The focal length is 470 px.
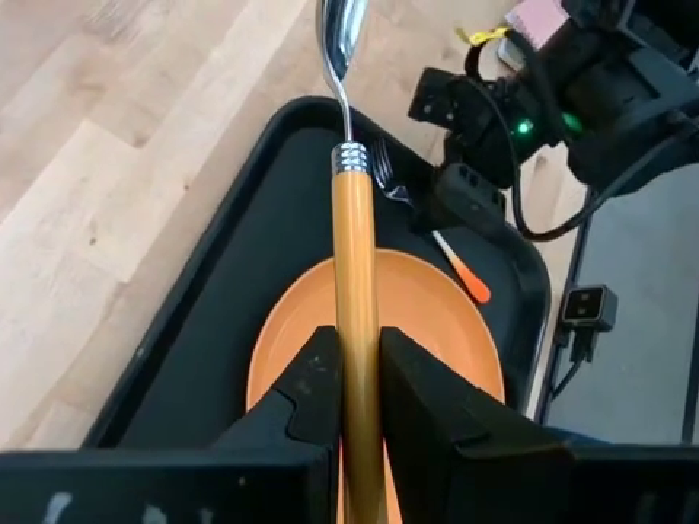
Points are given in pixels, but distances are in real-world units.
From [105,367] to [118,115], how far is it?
19.7 cm

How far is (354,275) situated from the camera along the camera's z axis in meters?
0.100

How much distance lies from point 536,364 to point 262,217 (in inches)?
12.65

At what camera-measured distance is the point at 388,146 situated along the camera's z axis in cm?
47.1

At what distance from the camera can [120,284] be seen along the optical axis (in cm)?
33.7

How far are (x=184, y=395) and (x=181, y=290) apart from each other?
0.257 feet

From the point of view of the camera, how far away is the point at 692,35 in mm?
318

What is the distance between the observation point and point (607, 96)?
1.000ft

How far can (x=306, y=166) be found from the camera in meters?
0.436

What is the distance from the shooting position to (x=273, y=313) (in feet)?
1.163

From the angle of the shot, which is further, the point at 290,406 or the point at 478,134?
the point at 478,134

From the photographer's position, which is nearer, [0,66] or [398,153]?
[0,66]

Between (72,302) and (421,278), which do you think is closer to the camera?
(72,302)

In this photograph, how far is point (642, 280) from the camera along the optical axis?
6.609ft

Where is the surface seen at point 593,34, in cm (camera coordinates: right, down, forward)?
(15.8, -14.9, 31.8)

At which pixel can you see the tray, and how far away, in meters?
[211,307], 0.366 meters

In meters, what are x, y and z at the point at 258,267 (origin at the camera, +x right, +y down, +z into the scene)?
(-0.077, 0.004, 0.392)

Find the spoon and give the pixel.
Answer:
[348,219]

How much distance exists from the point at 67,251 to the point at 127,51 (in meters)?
0.176
